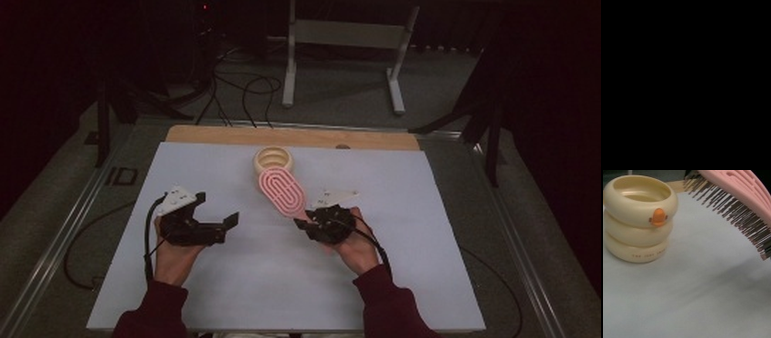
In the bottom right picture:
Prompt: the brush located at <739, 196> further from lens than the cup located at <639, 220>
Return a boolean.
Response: false

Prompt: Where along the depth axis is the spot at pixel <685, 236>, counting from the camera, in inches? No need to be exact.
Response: Maybe 15 inches.

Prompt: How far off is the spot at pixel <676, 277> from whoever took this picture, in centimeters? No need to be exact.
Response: Maybe 29 centimeters.

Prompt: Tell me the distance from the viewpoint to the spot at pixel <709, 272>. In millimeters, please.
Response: Maybe 319 millimeters.

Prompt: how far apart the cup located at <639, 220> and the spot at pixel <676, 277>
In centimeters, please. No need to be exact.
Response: Best guess: 10 centimeters.

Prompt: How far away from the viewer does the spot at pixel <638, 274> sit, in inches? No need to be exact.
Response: Around 11 inches.

